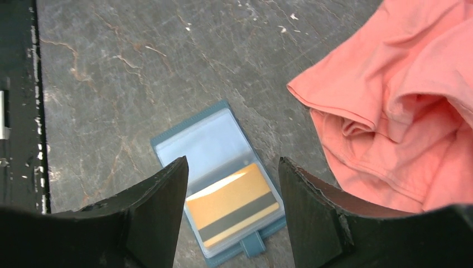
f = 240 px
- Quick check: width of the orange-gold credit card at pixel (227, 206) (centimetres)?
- Approximately 5 cm.
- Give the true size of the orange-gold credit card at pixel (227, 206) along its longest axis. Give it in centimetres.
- Approximately 9 cm.
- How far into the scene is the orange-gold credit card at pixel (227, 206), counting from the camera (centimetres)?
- Approximately 25 cm.
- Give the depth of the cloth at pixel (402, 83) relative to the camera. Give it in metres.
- Approximately 0.22 m.
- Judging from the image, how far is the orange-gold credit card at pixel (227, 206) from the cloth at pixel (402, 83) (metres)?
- Approximately 0.20 m.
